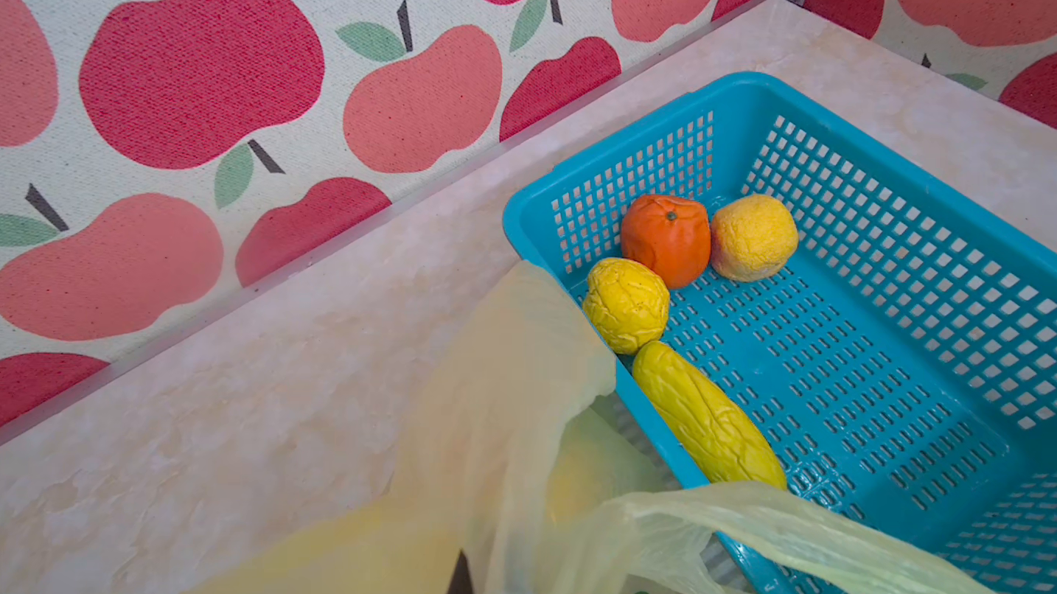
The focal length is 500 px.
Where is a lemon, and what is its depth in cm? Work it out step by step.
Position in the image: (627, 304)
Opposite edges: (597, 263), (656, 340)
Apparent size = sqrt((656 - 597)^2 + (340 - 263)^2) = 97 px
Actual size: about 7.0 cm
Distance from the camera = focal length * actual size / apparent size = 500 * 7.0 / 97 = 36.1 cm
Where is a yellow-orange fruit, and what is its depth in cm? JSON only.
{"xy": [752, 236], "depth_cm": 38.6}
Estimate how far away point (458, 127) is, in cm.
57.1
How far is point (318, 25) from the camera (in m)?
0.432
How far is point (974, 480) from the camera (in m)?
0.326
